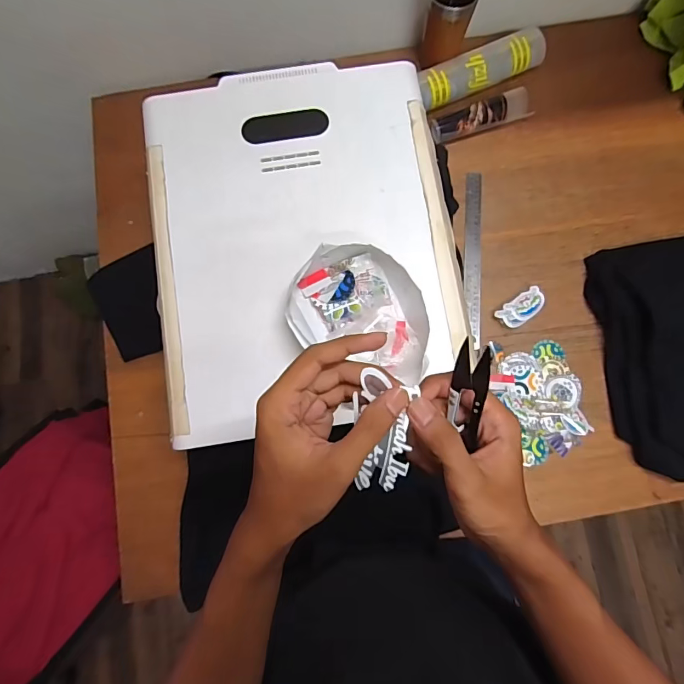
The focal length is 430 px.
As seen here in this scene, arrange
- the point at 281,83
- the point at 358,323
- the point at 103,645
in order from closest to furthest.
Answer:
the point at 358,323
the point at 281,83
the point at 103,645

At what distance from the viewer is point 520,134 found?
2.592 ft

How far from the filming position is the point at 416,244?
57.4 centimetres

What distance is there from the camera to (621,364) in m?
0.691

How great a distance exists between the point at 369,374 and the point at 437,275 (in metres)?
0.313

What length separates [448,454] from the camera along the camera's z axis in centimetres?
27.6

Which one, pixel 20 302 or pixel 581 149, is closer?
pixel 581 149

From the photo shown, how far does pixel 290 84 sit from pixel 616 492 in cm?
79.7

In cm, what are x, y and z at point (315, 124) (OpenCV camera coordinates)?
(-3.7, -30.7, 60.4)

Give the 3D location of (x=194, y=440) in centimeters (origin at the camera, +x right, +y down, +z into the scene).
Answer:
(-18.7, 12.5, 54.1)

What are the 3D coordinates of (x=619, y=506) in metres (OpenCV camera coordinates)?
(0.439, 0.260, 0.678)

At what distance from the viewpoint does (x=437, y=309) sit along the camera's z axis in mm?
557

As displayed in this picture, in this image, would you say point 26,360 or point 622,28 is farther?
point 26,360

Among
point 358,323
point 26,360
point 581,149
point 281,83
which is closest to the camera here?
point 358,323

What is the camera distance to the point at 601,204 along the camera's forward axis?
763mm

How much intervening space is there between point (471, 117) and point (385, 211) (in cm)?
32.4

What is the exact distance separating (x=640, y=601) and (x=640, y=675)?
1427 millimetres

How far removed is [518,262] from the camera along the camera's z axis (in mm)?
747

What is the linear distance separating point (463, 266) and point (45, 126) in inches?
60.29

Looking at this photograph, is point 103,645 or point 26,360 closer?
point 103,645

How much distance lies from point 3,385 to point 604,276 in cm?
180.3

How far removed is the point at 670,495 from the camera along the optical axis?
2.222ft

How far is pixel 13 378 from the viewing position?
1501mm
